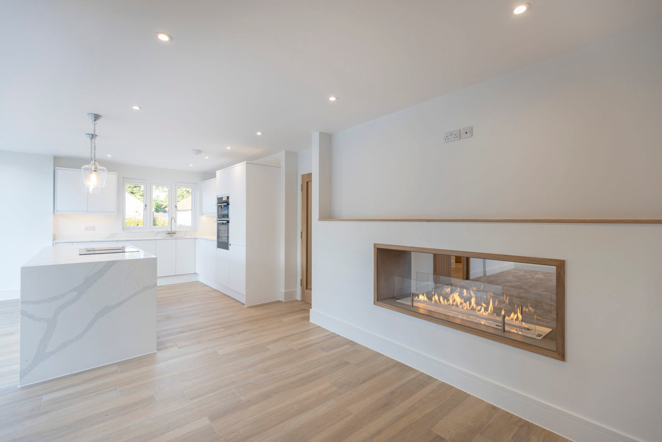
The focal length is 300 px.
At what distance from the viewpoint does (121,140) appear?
169 inches

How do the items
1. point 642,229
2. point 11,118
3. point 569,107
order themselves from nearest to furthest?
point 642,229, point 569,107, point 11,118

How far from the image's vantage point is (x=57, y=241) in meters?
5.20

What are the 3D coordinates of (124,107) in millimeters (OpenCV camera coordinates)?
(-2116, -1159, 3057)

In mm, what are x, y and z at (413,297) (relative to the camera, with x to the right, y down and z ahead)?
(800, 736, 2875)

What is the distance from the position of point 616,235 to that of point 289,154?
4159 millimetres

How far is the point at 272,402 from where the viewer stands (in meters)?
2.18

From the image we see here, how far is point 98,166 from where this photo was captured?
352 cm

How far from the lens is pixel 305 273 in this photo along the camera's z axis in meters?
4.84

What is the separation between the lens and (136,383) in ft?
7.98

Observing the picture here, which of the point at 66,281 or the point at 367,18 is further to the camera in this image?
the point at 66,281

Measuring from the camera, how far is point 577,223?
1.84 m

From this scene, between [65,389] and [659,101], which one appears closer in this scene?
[659,101]

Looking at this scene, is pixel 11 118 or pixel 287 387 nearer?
pixel 287 387

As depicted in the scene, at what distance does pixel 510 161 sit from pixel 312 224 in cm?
255

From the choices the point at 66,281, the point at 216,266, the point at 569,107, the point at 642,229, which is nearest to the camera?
the point at 642,229

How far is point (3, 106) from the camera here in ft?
9.83

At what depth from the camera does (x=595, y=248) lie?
5.85 feet

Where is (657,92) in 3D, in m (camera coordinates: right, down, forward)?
(1.94, -0.76, 1.77)

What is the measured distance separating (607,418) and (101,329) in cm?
384

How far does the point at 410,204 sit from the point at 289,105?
1585 mm

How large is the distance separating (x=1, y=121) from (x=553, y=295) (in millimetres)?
5764

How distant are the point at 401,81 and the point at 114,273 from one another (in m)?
3.14
